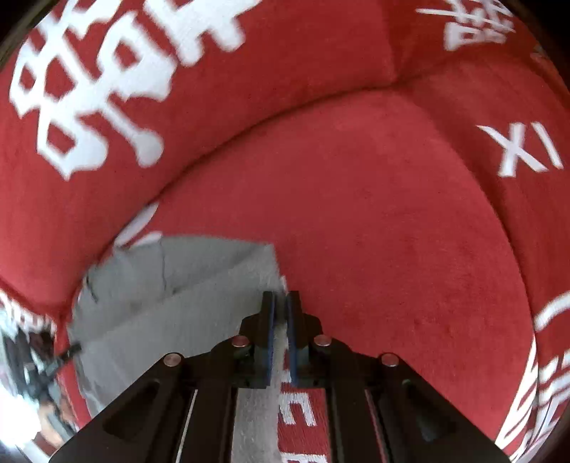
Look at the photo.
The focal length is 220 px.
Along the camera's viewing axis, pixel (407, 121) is 0.14m out.
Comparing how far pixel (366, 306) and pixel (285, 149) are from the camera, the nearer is pixel (366, 306).
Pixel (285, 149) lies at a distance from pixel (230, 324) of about 0.14m.
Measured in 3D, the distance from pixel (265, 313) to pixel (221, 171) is 0.14m.
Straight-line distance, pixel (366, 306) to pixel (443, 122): 0.17m.
